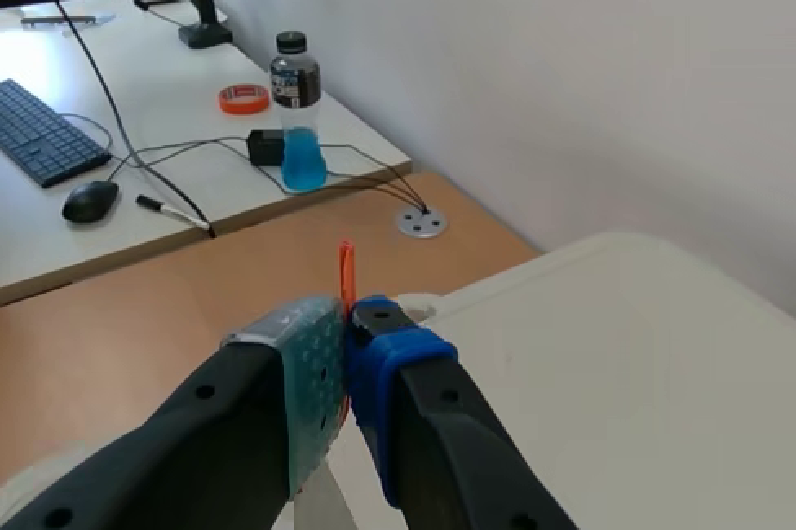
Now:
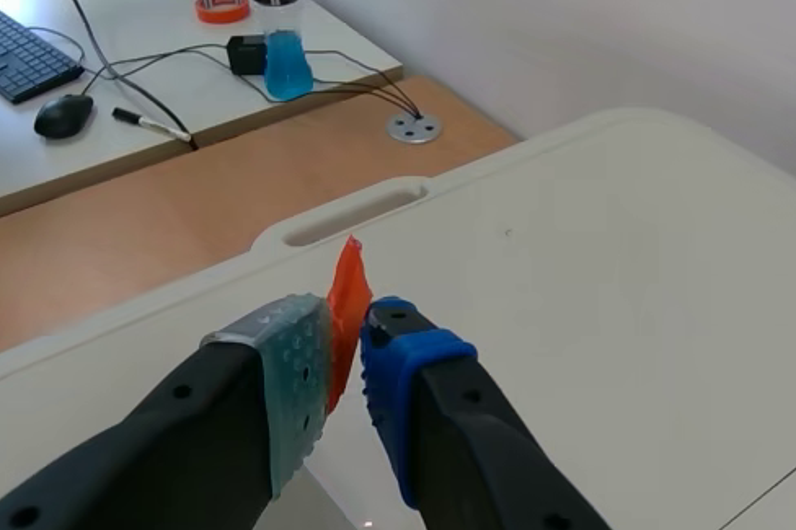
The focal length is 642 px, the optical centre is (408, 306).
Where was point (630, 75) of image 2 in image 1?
[625, 188]
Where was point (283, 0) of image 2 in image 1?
[302, 103]
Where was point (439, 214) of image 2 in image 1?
[447, 334]
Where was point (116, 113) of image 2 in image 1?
[140, 200]
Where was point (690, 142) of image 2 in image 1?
[678, 268]
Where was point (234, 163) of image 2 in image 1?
[250, 253]
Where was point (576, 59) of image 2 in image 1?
[575, 169]
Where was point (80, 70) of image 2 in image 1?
[108, 157]
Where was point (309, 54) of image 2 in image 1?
[323, 148]
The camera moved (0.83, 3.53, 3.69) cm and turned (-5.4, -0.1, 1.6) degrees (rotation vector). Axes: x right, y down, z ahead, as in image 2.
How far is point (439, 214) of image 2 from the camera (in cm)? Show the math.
In image 1: (447, 334)
Lens distortion: small
Corrected for the turn = (447, 334) rotated by (5.4, 0.1, -1.6) degrees = (448, 272)
Shift in y = 272 − 214 = 58 px
Pixels from centre = 272 − 306 = -34 px
Depth = (focal length × move down − pixels from centre × move ahead) / shift = (642 × 3.53 − (-34) × 3.69) / 58 = (2266.26 − (-125.46)) / 58 = 2391.72 / 58 = 41.2 cm
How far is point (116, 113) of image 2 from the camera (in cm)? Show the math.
In image 1: (140, 200)
Lens distortion: small
Corrected for the turn = (140, 200) rotated by (5.4, 0.1, -1.6) degrees = (132, 145)
Shift in y = 145 − 113 = 32 px
Pixels from centre = 145 − 306 = -161 px
Depth = (focal length × move down − pixels from centre × move ahead) / shift = (642 × 3.53 − (-161) × 3.69) / 32 = (2266.26 − (-594.09)) / 32 = 2860.35 / 32 = 89.4 cm
